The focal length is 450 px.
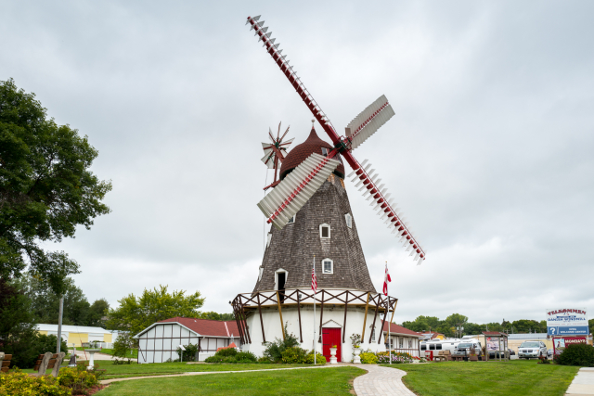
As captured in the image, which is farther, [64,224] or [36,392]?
[64,224]

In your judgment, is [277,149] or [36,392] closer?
[36,392]

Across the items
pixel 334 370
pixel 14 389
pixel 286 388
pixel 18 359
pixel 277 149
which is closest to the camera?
pixel 14 389

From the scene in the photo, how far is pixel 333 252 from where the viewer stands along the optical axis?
27.7 metres

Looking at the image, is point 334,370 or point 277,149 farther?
point 277,149

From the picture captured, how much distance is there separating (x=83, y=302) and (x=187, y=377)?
7393 cm

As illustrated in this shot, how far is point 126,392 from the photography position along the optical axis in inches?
420

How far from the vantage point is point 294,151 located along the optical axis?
30.5 metres

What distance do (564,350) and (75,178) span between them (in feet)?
93.2

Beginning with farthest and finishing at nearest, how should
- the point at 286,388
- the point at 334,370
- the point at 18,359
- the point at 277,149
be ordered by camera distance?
the point at 277,149, the point at 18,359, the point at 334,370, the point at 286,388

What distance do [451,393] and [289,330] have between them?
1560 cm

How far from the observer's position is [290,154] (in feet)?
101

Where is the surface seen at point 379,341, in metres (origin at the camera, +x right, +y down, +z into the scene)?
(5.02, 8.79, 27.72)

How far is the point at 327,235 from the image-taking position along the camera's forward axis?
93.3ft

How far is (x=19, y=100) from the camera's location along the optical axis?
19.9 meters

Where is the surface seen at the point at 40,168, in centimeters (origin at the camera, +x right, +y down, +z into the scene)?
(-1139, -132, 2012)

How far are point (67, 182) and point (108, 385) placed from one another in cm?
1112

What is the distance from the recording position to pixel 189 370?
18328 millimetres

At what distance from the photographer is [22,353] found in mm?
25391

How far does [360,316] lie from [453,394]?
51.6ft

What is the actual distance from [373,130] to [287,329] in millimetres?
14085

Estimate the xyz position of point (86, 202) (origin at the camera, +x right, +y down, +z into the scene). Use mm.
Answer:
(-10062, 222, 21703)

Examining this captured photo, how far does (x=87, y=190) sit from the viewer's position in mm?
22031
